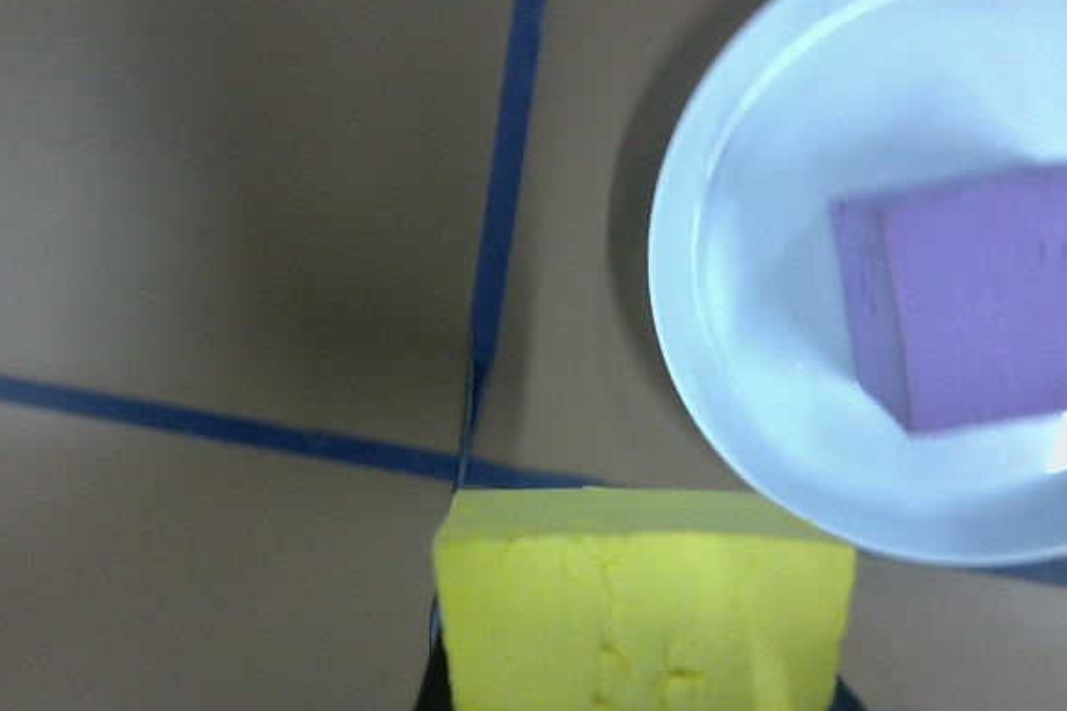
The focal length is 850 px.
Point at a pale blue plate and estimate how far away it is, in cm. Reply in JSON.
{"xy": [774, 286], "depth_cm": 26.1}
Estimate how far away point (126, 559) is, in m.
0.307
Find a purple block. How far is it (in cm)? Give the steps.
Pixel: (1005, 299)
Endpoints: (985, 177), (1019, 417)
Size in the image = √((1019 − 985)² + (417 − 177)²) = 242 px
Actual size ≈ 5.6 cm
Distance from the camera = focal length × actual size ÷ size in the image = 850 × 5.6 ÷ 242 = 19.7 cm
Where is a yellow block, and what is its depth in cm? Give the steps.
Pixel: (642, 638)
Endpoints: (443, 645), (841, 645)
Size in the image = 841 − 443 = 398 px
Actual size ≈ 5.7 cm
Distance from the camera = focal length × actual size ÷ size in the image = 850 × 5.7 ÷ 398 = 12.2 cm
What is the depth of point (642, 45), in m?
0.258
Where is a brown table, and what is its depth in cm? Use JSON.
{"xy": [201, 198], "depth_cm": 28.3}
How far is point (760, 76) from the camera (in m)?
0.252
